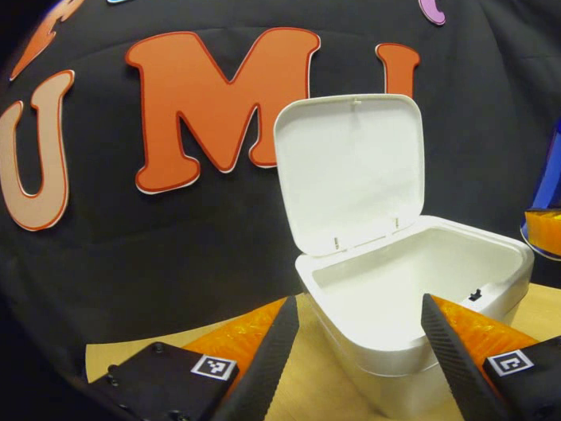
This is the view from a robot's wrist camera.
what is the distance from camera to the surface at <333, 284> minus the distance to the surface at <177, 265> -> About -7.6 inches.
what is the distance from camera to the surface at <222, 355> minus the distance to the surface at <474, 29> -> About -16.7 inches.
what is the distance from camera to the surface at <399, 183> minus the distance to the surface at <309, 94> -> About -6.1 inches.
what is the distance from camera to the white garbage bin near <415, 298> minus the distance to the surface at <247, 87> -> About -3.2 inches.
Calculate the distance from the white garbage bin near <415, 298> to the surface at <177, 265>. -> About 17.3 inches.
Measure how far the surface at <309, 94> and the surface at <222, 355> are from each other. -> About 19.7 inches.
